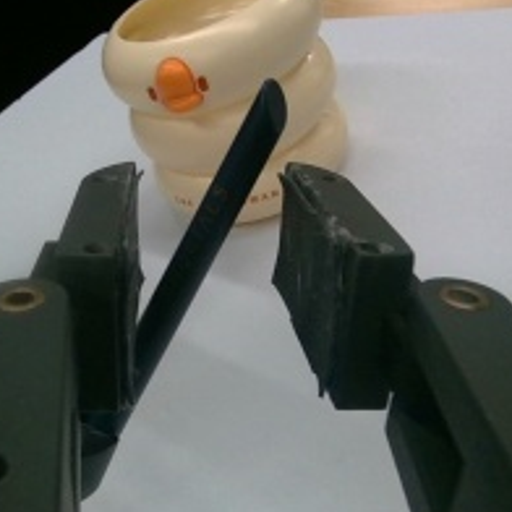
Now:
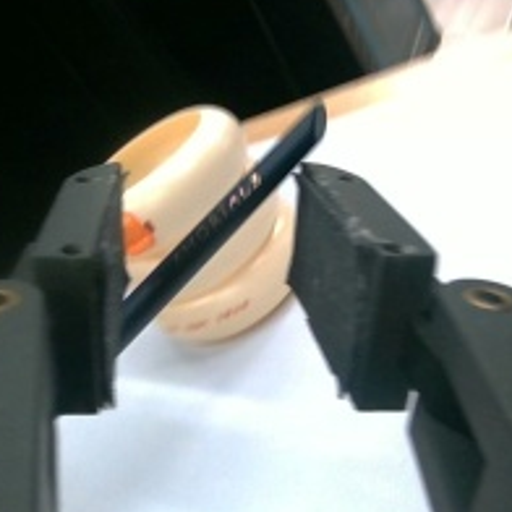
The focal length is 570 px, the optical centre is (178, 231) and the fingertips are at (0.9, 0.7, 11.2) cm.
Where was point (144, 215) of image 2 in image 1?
[196, 70]
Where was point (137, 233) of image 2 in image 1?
[185, 88]
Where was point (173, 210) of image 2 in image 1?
[231, 70]
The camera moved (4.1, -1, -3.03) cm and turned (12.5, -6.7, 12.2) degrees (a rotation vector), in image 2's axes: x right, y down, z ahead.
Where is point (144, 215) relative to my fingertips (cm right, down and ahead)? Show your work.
In image 1: (196, 70)
Lens distortion: small
Corrected for the turn = (196, 70) rotated by (-12.5, 6.7, -12.2) degrees = (241, 190)
Parallax in x = 241 − 144 = 97 px
Pixels from centre = 241 − 178 = 63 px
Depth = (focal length × move right − pixels from centre × move ahead) ÷ parallax = (570 × 4.1 − 63 × (-3.03)) ÷ 97 = (2337 − (-190.89)) ÷ 97 = 2527.89 ÷ 97 = 26.1 cm
Right of the camera = (x − centre x) × depth ÷ focal length = (144 − 178) × 26.1 ÷ 570 = -1.6 cm
Down from the camera = (y − centre y) × depth ÷ focal length = (215 − 231) × 26.1 ÷ 570 = -0.7 cm
From the fingertips = (right, down, depth) − fingertips = (-1.6, -0.7, 26.1) − (0.9, 0.7, 11.2) = (-2.5, -1.4, 14.9) cm
Would closing now pinch that exact spot? no
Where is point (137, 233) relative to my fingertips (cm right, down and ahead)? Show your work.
In image 1: (185, 88)
Lens distortion: small
Corrected for the turn = (185, 88) rotated by (-12.5, 6.7, -12.2) degrees = (234, 209)
Parallax in x = 234 − 137 = 97 px
Pixels from centre = 234 − 178 = 56 px
Depth = (focal length × move right − pixels from centre × move ahead) ÷ parallax = (570 × 4.1 − 56 × (-3.03)) ÷ 97 = (2337 − (-169.68)) ÷ 97 = 2506.68 ÷ 97 = 25.8 cm
Right of the camera = (x − centre x) × depth ÷ focal length = (137 − 178) × 25.8 ÷ 570 = -1.9 cm
Down from the camera = (y − centre y) × depth ÷ focal length = (233 − 231) × 25.8 ÷ 570 = 0.1 cm
From the fingertips = (right, down, depth) − fingertips = (-1.9, 0.1, 25.8) − (0.9, 0.7, 11.2) = (-2.8, -0.6, 14.6) cm
Would closing now pinch that exact spot? no
